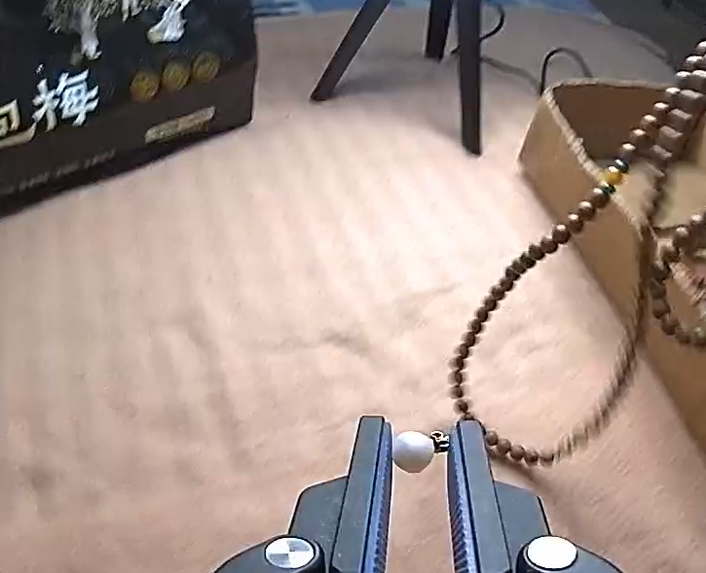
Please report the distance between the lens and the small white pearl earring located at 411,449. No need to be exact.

About 5 in.

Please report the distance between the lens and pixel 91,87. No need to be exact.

About 12 in.

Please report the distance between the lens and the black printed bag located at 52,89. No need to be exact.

About 12 in.

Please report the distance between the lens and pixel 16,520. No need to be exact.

About 8 in.

